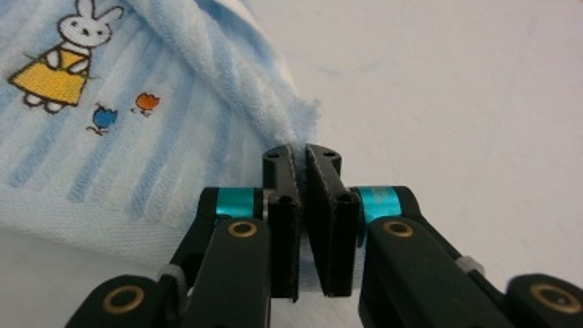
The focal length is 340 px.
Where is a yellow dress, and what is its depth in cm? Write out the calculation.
Pixel: (52, 84)
Edges: (27, 65), (84, 83)
Apparent size = sqrt((84 - 27)^2 + (83 - 65)^2) = 60 px
True size ≈ 2.7 cm
Distance = focal length * true size / apparent size = 340 * 2.7 / 60 = 15.3 cm
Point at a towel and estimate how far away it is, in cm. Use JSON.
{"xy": [115, 101], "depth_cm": 15.3}
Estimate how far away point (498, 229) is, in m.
0.153
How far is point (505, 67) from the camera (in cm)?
20.9
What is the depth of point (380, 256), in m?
0.064
